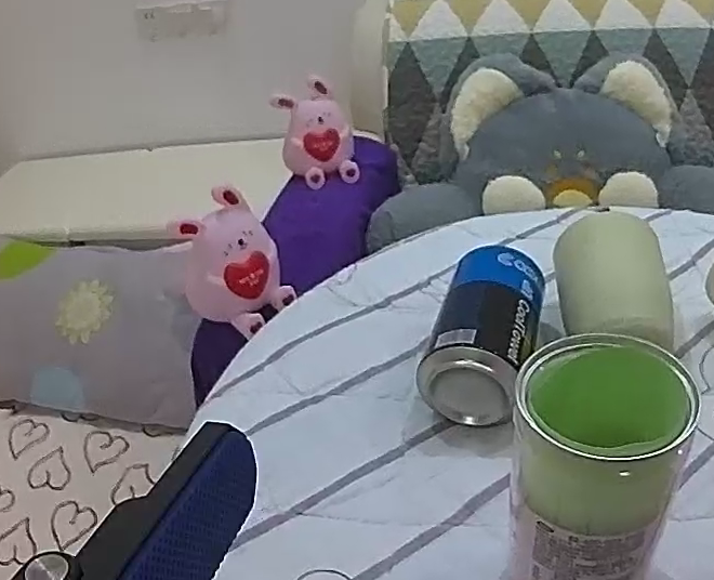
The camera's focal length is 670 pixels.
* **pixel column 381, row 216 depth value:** 97 cm.
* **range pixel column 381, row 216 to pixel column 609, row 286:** 61 cm.
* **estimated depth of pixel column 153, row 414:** 102 cm.
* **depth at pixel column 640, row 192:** 92 cm.
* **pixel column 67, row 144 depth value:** 160 cm.
